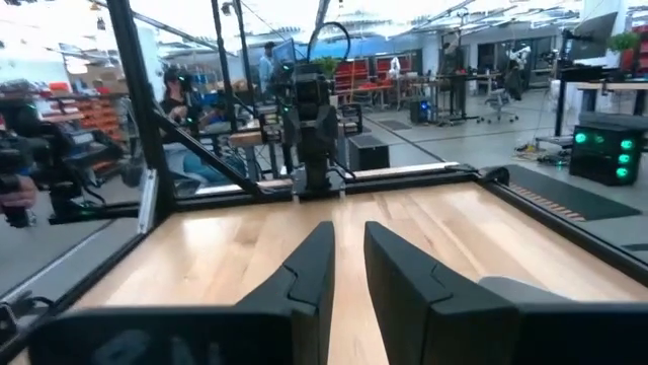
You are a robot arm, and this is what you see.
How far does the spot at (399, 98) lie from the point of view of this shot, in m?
5.389 m
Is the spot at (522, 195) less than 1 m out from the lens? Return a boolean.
True
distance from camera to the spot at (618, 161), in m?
2.856 m
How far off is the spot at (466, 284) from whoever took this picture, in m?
0.066 m
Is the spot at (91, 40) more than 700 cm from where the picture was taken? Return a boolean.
False
